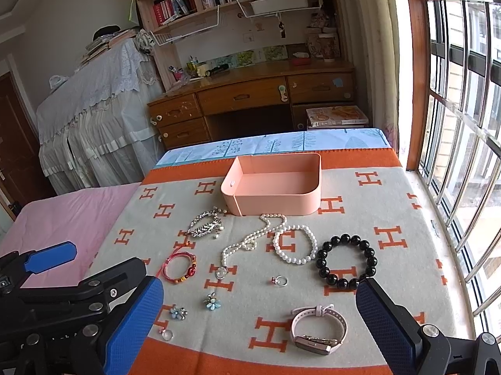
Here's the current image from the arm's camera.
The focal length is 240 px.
The pink box near (284,184), the pink-strapped watch: which is bigger in real life? the pink box
If the robot picked up the pink box near (284,184) and carried it to the pink-strapped watch, would that object end up farther from the camera or closer to it than where it started? closer
Moving the pink-strapped watch toward the pink box near (284,184): up or down, as seen in the picture? up
